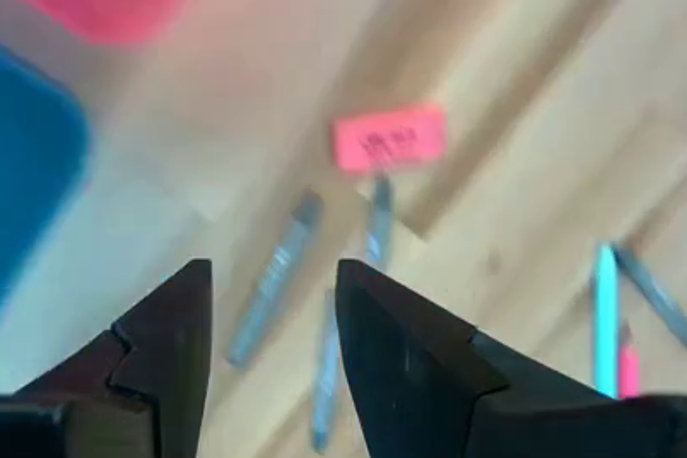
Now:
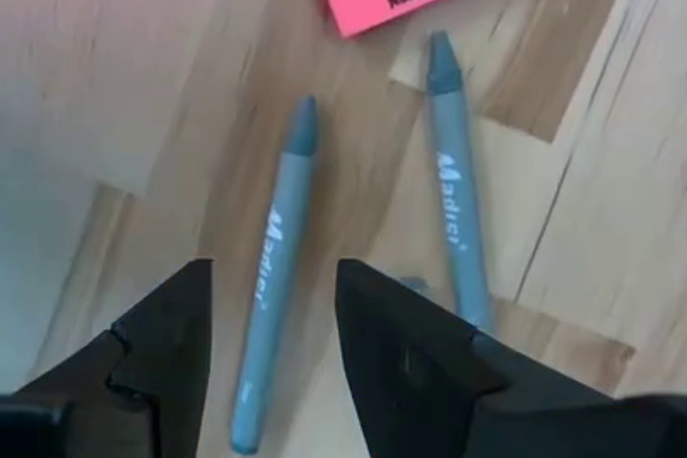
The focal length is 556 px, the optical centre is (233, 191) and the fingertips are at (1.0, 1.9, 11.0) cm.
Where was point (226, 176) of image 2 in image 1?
[260, 224]
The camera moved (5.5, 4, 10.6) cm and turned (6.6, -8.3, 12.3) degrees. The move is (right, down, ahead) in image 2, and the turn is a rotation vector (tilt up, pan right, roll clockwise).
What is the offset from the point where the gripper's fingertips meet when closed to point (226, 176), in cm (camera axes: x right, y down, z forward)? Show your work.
In image 1: (260, 224)
Lens distortion: small
With the camera's turn undone = (260, 224) rotated by (-6.6, 8.3, -12.3) degrees = (356, 274)
Parallax in x = 356 − 226 = 130 px
Pixels from centre = 356 − 233 = 123 px
Depth = (focal length × move right − pixels from centre × move ahead) ÷ parallax = (556 × 5.5 − 123 × 10.6) ÷ 130 = (3058 − 1303.8) ÷ 130 = 1754.2 ÷ 130 = 13.5 cm
Right of the camera = (x − centre x) × depth ÷ focal length = (226 − 233) × 13.5 ÷ 556 = -0.2 cm
Down from the camera = (y − centre y) × depth ÷ focal length = (176 − 191) × 13.5 ÷ 556 = -0.4 cm
From the fingertips = (right, down, depth) − fingertips = (-0.2, -0.4, 13.5) − (1.0, 1.9, 11.0) = (-1.2, -2.3, 2.5) cm
Between the fingers? no
